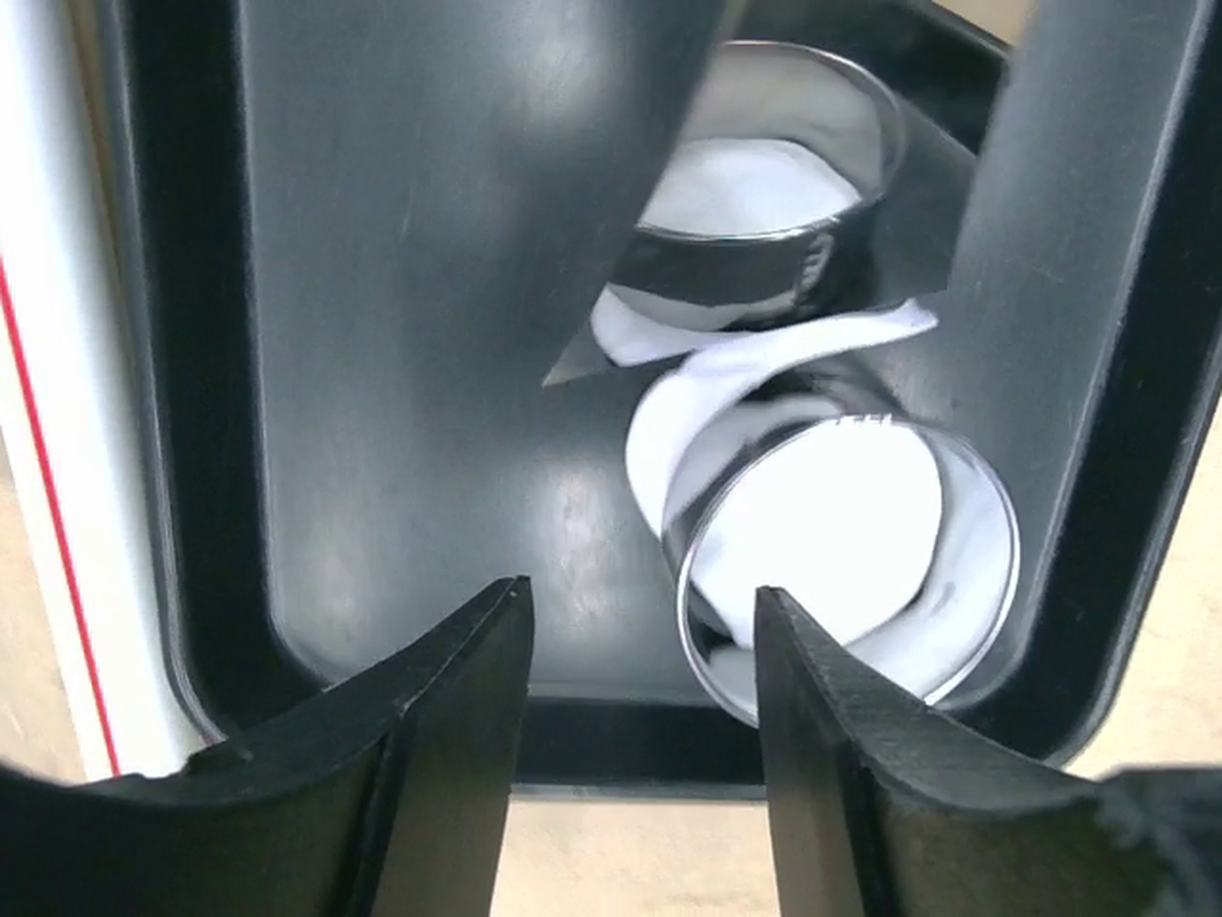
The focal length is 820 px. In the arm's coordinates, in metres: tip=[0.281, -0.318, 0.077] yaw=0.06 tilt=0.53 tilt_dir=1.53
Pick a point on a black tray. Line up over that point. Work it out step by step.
Black tray: pixel (388, 157)
Going straight down, the gripper lands at: (637, 490)
Gap right in the picture ≈ -0.052 m
Gap up in the picture ≈ 0.077 m
Picture right, in the arm's axes = (cos(yaw), sin(yaw)) = (cos(0.06), sin(0.06)) = (0.998, 0.060)
Picture up, in the arm's axes = (-sin(yaw), cos(yaw)) = (-0.060, 0.998)
Move = gap right × picture right + gap up × picture up = -0.052 × (0.998, 0.060) + 0.077 × (-0.060, 0.998) = (-0.057, 0.074) m
New position = tip + move = (0.281, -0.318) + (-0.057, 0.074) = (0.224, -0.244) m
Distance to move = √((-0.057)² + 0.074²) = 0.093 m
Lined up already (within 0.02 m)? 0.093 ≥ 0.02, so no
